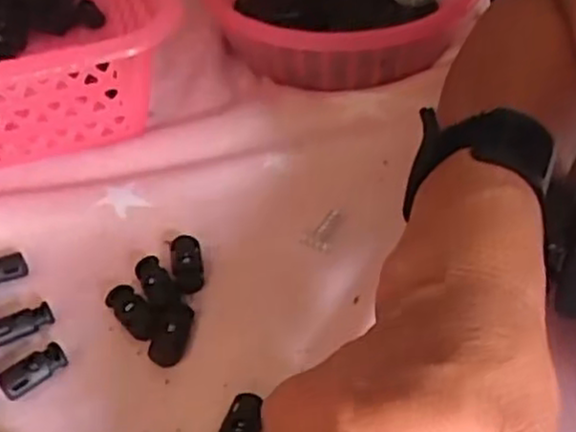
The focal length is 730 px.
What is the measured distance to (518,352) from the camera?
212 millimetres

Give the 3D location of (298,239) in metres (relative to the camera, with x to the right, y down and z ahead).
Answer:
(0.005, 0.011, 0.349)

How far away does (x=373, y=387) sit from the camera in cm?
19.3

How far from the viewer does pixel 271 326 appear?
31.4cm

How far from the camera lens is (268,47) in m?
0.407

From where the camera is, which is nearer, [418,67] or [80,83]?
[80,83]

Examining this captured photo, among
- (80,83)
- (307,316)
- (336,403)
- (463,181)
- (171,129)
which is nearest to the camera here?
(336,403)

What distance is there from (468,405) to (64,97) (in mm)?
256

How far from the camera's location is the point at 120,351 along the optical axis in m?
0.311

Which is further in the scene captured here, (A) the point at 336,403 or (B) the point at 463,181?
(B) the point at 463,181

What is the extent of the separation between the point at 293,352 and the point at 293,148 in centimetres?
12.6

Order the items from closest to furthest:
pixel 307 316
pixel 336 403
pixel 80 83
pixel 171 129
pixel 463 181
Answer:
pixel 336 403 → pixel 463 181 → pixel 307 316 → pixel 80 83 → pixel 171 129

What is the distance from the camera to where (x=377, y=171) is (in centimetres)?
38.2

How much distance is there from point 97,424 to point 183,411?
0.034 metres

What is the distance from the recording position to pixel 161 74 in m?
0.441

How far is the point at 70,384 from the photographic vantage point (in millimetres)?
300

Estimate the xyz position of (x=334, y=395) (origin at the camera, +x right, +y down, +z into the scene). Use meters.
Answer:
(0.012, 0.048, 0.193)

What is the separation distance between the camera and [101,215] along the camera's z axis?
14.15 inches

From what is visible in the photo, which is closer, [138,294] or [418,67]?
[138,294]

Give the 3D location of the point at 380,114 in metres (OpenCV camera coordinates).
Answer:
(0.052, -0.057, 0.413)

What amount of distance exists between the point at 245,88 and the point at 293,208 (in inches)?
4.15

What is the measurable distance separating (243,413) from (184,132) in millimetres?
181

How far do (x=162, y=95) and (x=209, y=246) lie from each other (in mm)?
127
